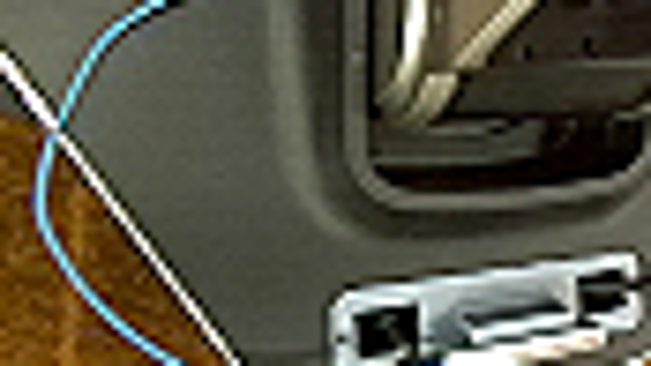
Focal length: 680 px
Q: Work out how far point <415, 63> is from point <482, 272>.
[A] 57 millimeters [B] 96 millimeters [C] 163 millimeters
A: [C] 163 millimeters
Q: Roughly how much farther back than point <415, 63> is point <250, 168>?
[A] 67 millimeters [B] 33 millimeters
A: [A] 67 millimeters
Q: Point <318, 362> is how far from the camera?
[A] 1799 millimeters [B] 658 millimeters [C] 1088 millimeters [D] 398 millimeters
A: [D] 398 millimeters
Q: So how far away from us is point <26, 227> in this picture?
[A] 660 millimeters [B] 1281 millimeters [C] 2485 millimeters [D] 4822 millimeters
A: [A] 660 millimeters
